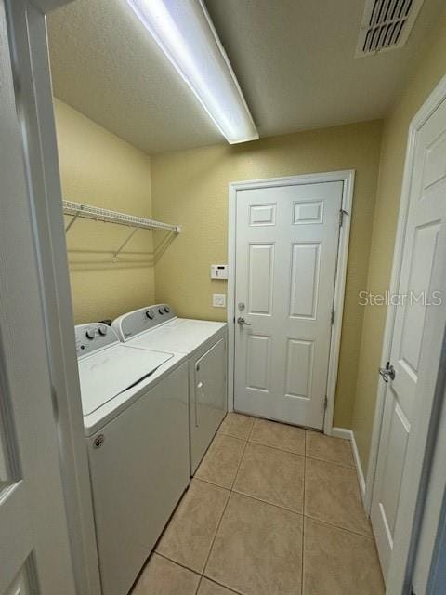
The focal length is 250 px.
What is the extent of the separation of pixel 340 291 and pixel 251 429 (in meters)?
1.41

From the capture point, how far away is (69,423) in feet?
2.24

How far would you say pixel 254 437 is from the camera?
6.89ft

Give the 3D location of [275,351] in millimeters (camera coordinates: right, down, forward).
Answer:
(465, 482, 2195)

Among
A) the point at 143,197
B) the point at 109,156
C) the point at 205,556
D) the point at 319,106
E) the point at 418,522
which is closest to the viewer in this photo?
the point at 418,522

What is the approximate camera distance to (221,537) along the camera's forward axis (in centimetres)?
136

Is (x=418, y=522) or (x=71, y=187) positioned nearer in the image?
(x=418, y=522)

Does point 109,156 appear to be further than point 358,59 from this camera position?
Yes

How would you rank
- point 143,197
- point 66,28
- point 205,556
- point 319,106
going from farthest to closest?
point 143,197 → point 319,106 → point 205,556 → point 66,28

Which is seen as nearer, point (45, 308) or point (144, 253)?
point (45, 308)

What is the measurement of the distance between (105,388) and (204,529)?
105 centimetres

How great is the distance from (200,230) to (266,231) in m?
0.60

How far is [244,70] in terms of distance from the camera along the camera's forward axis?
129cm

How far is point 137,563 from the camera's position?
116cm

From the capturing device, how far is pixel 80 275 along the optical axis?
1.71m

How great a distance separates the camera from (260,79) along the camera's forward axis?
1353 millimetres

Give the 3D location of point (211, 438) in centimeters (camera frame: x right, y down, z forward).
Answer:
(-9, 115, 202)

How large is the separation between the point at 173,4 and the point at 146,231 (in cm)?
158

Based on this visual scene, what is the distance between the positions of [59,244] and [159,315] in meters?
1.57

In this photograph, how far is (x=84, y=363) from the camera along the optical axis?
134 centimetres

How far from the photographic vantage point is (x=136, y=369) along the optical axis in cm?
126

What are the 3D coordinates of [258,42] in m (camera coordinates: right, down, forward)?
(0.16, -1.16, 1.13)

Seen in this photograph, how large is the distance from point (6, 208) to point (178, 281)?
1.91 metres
